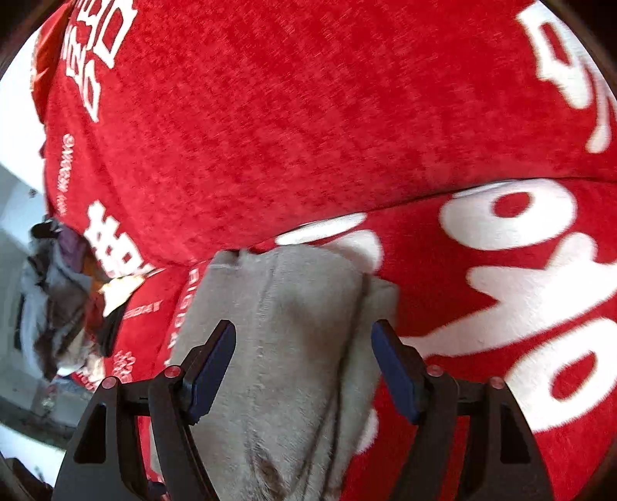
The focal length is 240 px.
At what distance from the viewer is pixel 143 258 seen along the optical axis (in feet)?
1.50

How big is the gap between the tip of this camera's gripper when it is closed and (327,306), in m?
0.03

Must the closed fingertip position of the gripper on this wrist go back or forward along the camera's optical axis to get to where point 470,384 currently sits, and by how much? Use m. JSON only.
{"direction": "back", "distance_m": 0.066}

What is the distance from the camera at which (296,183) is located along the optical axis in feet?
0.58

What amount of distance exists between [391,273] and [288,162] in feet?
0.36

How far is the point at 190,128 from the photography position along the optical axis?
151 mm

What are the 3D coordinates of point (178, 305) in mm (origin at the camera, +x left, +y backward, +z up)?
(232, -396, -81)

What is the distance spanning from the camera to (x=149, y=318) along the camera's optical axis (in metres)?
0.46

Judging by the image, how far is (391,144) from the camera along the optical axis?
128mm

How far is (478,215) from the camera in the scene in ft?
0.45

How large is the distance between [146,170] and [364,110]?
0.23 meters

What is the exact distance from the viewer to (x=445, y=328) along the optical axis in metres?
0.13

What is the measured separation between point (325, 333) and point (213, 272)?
0.573 feet

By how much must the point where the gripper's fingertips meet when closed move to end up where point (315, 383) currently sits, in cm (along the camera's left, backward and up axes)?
(-0.7, -0.8, -4.1)

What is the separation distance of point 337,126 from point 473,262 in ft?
0.42

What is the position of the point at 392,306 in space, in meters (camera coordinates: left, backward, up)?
(-0.061, -0.153, -0.031)

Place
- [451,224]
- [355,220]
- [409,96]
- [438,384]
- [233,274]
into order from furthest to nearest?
[233,274] → [355,220] → [451,224] → [409,96] → [438,384]

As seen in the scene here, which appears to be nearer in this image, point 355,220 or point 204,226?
point 355,220

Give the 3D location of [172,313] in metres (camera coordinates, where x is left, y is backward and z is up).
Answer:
(0.279, -0.445, -0.110)

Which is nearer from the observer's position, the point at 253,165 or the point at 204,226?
the point at 253,165

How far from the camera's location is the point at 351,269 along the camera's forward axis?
16.8cm

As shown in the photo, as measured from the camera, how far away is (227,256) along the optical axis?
28.5 cm

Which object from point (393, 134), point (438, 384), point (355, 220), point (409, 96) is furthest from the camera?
point (355, 220)

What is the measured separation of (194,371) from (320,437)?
0.10 meters

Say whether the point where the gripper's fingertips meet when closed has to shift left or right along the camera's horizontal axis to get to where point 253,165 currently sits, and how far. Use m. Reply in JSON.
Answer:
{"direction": "left", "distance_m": 0.039}

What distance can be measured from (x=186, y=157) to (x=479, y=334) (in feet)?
0.85

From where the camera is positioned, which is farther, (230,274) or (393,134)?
(230,274)
